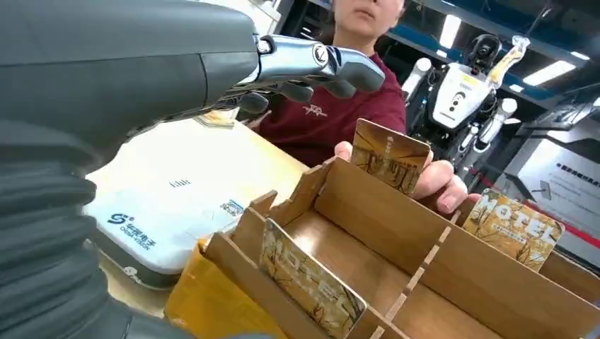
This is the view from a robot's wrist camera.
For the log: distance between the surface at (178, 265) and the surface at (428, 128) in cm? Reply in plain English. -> Taking depth into account, the surface at (178, 265) and the surface at (428, 128) are 172.3 centimeters apart.
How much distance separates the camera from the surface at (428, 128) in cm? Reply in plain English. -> The surface at (428, 128) has a depth from the camera of 169.6 centimeters.
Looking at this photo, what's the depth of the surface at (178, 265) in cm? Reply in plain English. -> Along the camera's viewing axis, the surface at (178, 265) is 18.7 centimeters out.
